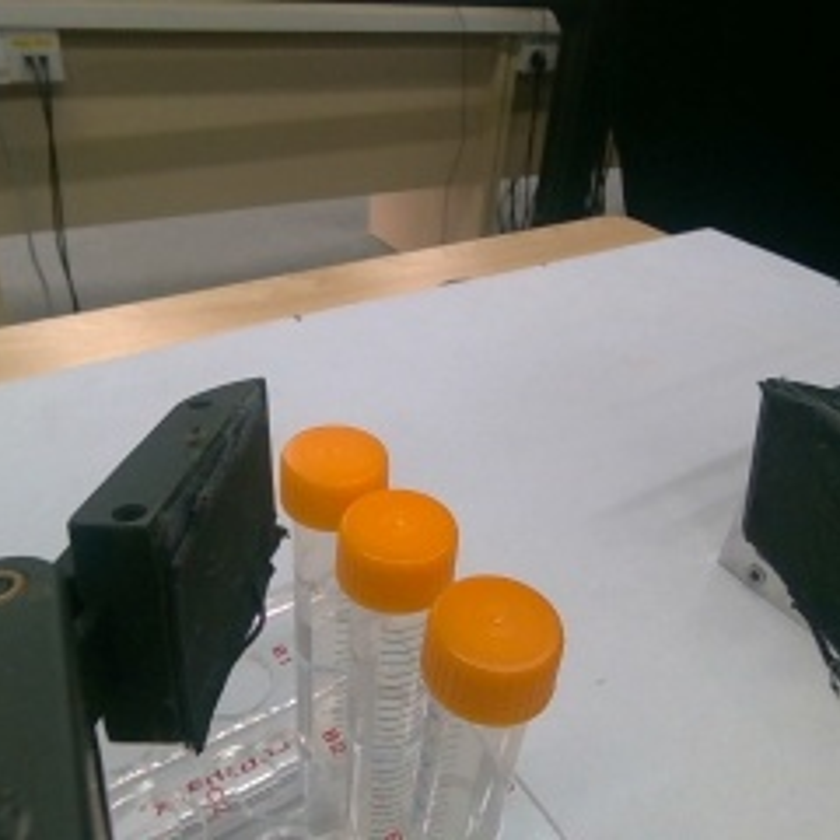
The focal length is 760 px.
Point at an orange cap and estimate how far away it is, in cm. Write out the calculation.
Position in the image: (491, 638)
Endpoints: (493, 579), (493, 726)
Size in pixels = 726 − 579 = 147 px
Actual size ≈ 2.2 cm
Depth = focal length × actual size ÷ size in pixels = 760 × 2.2 ÷ 147 = 11.4 cm
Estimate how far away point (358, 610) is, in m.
0.131
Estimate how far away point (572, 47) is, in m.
1.466
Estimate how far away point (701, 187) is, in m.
1.388
